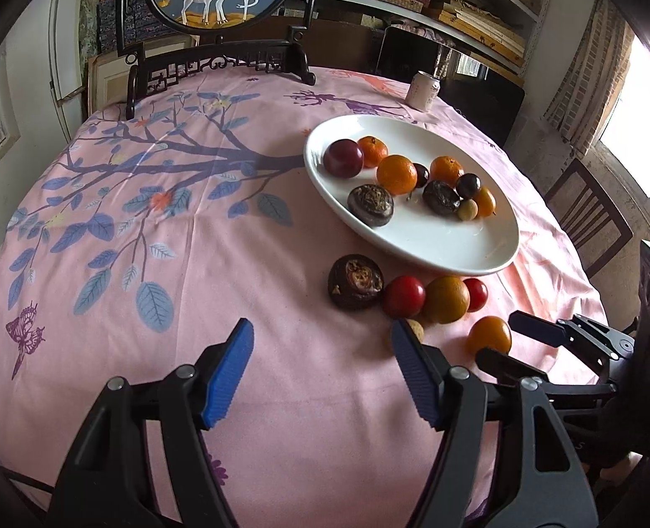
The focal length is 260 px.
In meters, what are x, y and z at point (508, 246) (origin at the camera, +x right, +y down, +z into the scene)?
(0.191, -0.016, 0.216)

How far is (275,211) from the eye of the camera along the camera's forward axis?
0.706 feet

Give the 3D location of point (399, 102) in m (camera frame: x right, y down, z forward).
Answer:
(0.167, -0.356, 0.472)

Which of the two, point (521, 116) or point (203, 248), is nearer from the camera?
point (203, 248)

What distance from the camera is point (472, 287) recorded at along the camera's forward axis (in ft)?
0.596

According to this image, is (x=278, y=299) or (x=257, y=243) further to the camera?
(x=257, y=243)

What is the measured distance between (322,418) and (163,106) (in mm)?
492

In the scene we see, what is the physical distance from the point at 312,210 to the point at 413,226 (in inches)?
3.76

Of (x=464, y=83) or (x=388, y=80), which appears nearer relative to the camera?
(x=388, y=80)

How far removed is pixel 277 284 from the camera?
0.583 feet

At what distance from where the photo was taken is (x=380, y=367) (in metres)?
0.157

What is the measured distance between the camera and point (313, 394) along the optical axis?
0.140m

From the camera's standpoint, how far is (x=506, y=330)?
15.1 centimetres

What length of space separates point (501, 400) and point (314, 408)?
104mm

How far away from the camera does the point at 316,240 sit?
20.6cm

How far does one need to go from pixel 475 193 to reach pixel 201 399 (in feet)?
0.937

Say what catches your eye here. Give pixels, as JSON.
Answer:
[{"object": "chair", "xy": [589, 223]}]

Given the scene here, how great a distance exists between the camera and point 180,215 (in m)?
0.194
